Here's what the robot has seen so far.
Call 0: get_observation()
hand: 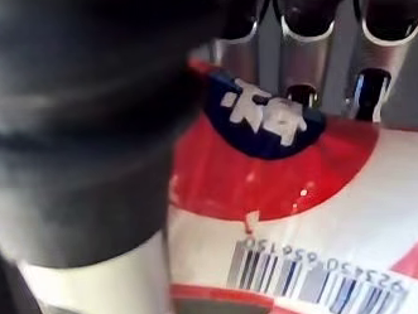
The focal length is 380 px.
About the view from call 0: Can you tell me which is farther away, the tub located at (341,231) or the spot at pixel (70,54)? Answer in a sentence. Seen from the camera, of the tub located at (341,231) and the spot at pixel (70,54) the further one is the tub located at (341,231).
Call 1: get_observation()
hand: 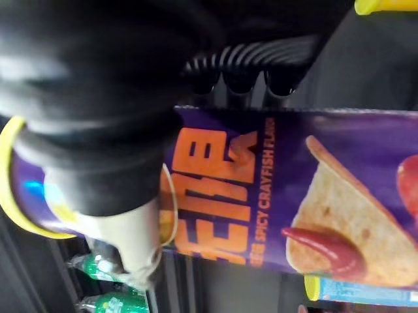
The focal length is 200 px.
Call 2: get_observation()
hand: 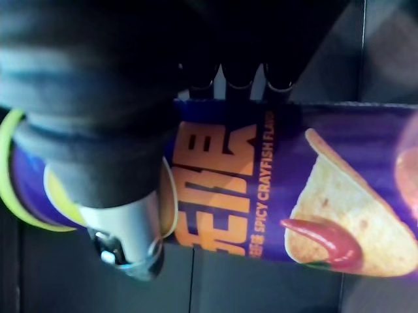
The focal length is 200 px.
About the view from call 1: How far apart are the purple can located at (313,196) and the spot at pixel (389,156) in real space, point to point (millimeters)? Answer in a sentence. The purple can located at (313,196) and the spot at pixel (389,156) are 30mm apart.
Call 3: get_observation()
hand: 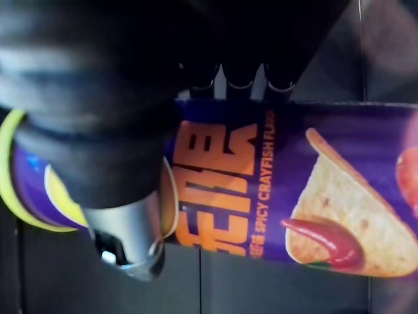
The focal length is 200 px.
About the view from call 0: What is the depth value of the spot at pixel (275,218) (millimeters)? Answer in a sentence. The distance between the lens and the spot at pixel (275,218) is 91mm.
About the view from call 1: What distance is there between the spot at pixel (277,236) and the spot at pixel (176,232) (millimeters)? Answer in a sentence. Going straight from the spot at pixel (277,236) to the spot at pixel (176,232) covers 43mm.
